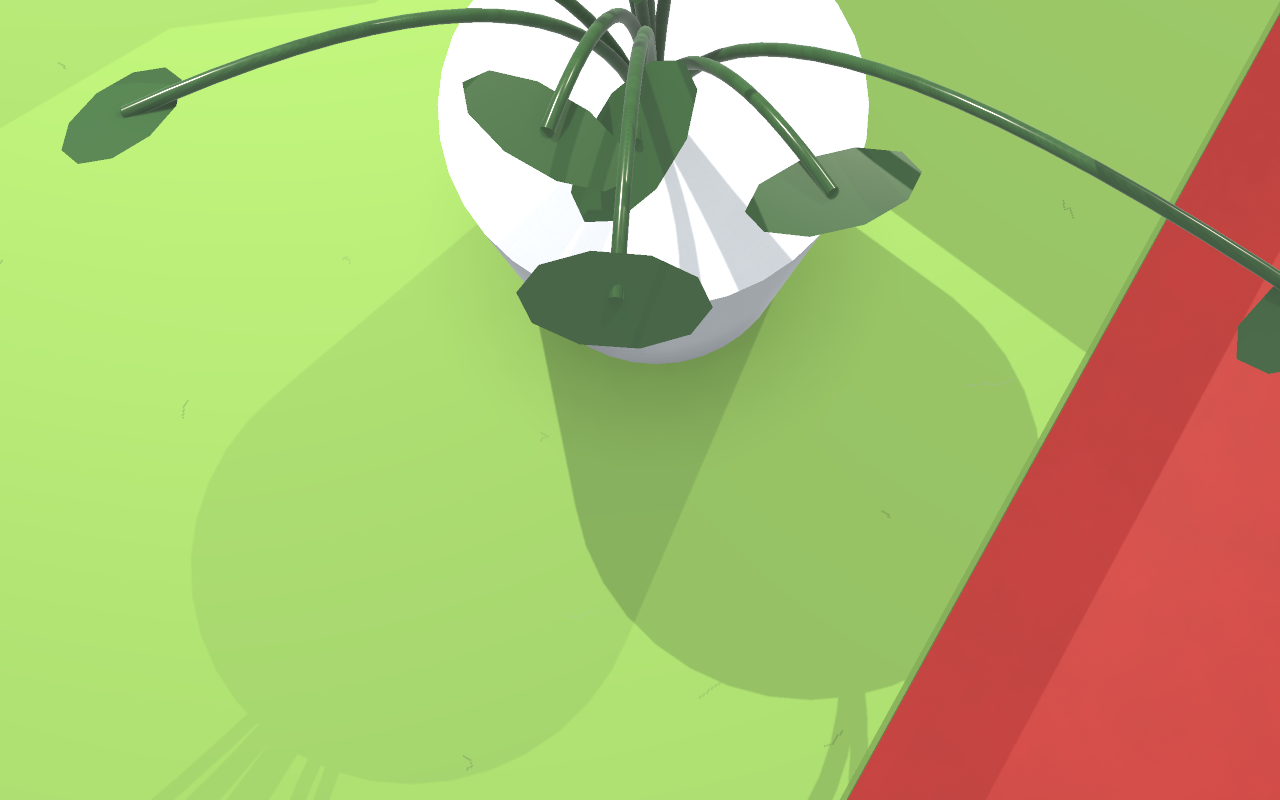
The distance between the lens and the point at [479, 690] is 91.6 centimeters.
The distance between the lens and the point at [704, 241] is 83.1 centimeters.
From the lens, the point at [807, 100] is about 84.4 centimeters away.
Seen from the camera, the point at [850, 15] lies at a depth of 98.7 centimeters.
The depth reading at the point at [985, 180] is 96.8 centimeters.
